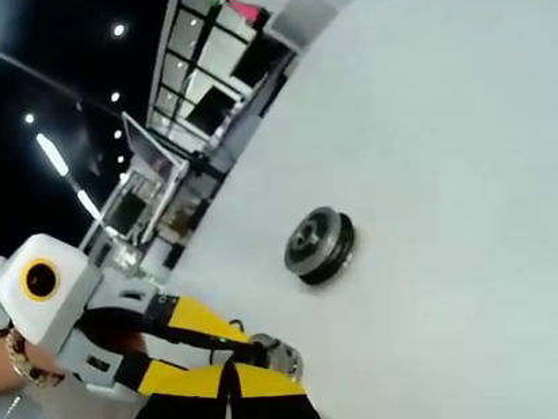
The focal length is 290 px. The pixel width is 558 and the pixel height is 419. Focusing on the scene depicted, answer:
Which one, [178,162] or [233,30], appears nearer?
[178,162]

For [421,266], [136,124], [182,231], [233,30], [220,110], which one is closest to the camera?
[421,266]

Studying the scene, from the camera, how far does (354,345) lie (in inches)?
4.24

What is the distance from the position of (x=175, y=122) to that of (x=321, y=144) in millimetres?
5503

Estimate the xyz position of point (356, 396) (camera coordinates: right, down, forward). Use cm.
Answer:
(3.2, 6.8, 8.8)

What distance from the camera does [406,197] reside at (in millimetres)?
135

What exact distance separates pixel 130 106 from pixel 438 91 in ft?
16.78

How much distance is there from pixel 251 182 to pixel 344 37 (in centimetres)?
37.7

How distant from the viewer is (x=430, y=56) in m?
0.18

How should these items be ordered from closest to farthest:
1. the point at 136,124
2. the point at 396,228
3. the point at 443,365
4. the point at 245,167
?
the point at 443,365 → the point at 396,228 → the point at 245,167 → the point at 136,124

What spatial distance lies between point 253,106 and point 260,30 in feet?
2.69

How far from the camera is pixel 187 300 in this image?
0.15 meters

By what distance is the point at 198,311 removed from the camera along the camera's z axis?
5.65 inches

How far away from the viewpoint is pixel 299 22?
1.53 metres

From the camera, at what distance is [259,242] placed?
27.2 cm

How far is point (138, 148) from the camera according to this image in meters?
0.89

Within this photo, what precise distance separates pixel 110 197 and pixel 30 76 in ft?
17.19

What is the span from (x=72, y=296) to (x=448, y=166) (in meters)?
0.23

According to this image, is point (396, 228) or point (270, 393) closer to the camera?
point (270, 393)

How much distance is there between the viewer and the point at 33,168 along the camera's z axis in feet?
8.96

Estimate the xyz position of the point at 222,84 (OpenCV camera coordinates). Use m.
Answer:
(-0.802, -1.937, 4.067)

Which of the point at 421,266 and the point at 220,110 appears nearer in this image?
the point at 421,266

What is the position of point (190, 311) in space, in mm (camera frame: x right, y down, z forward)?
(-47, 56, 144)
